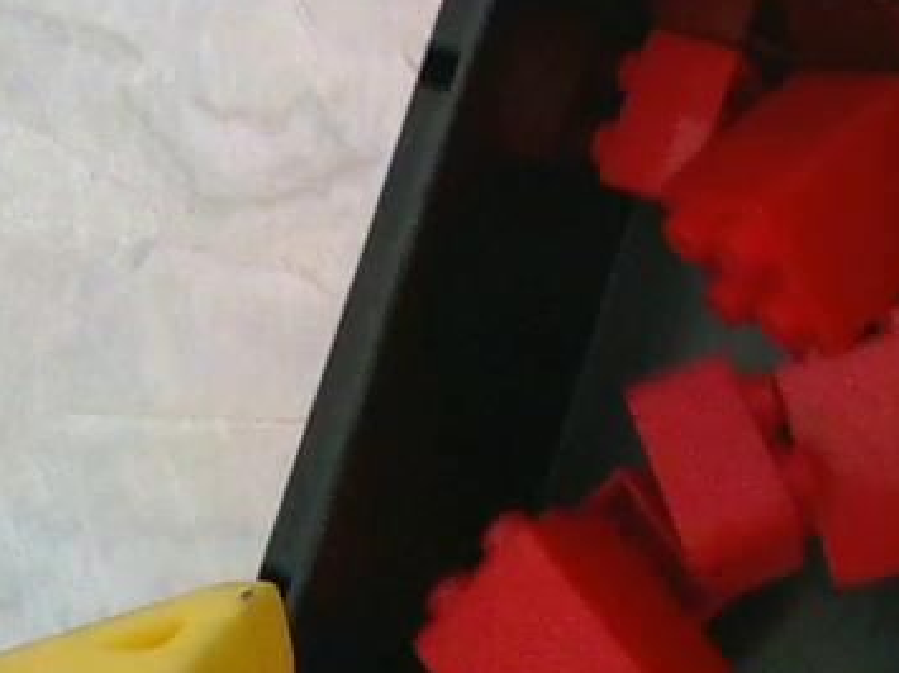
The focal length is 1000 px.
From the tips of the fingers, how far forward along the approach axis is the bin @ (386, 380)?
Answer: The bin @ (386, 380): 0.07 m.
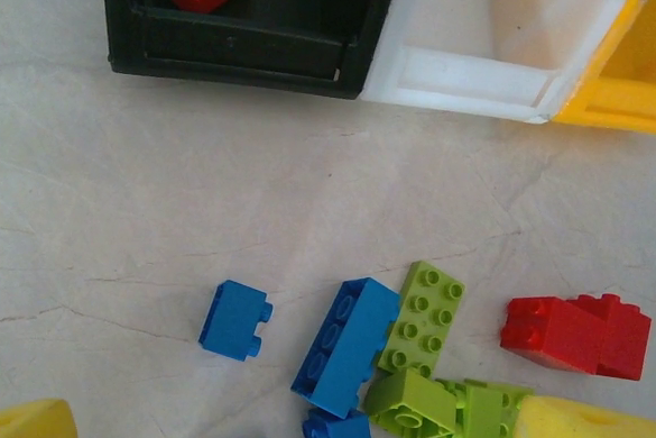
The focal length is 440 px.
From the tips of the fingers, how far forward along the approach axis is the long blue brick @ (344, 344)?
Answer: The long blue brick @ (344, 344): 0.10 m.
